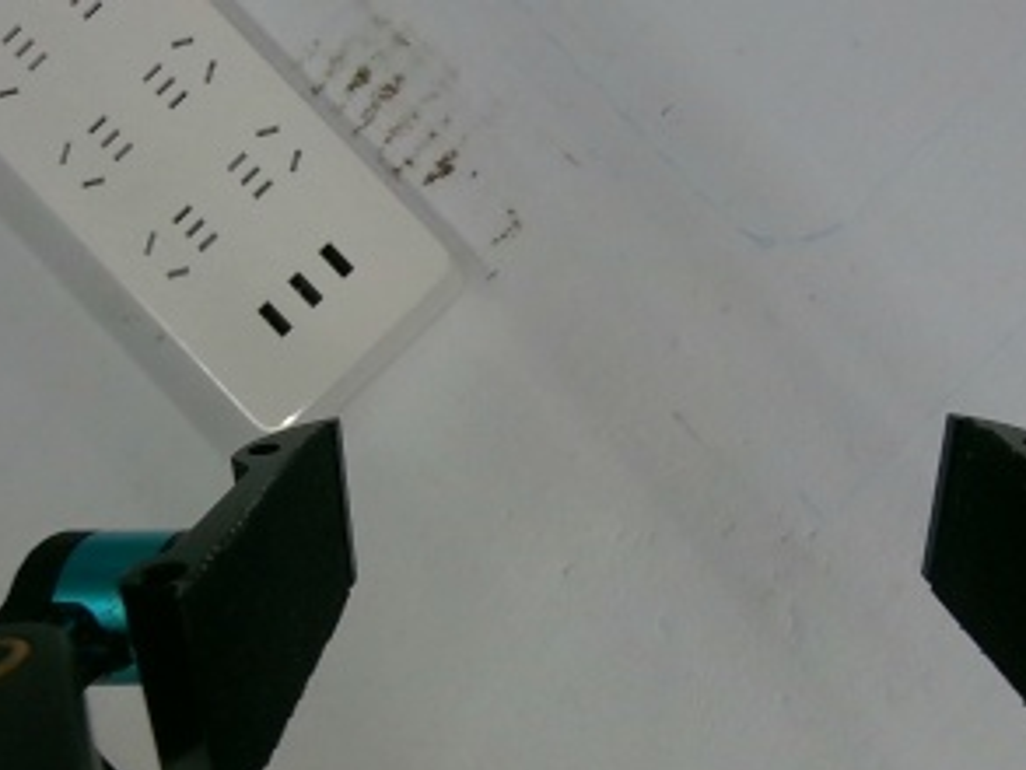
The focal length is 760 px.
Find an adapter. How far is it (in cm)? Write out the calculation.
Position in the image: (211, 194)
Endpoints: (67, 229), (262, 53)
Size in pixels = sqrt((262 - 67)**2 + (229 - 53)**2) = 263 px
Physical size ~ 8.7 cm
Depth = focal length * physical size / size in pixels = 760 * 8.7 / 263 = 25.1 cm
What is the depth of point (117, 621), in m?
0.072
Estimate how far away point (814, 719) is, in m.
0.270
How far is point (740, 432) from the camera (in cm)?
27.3
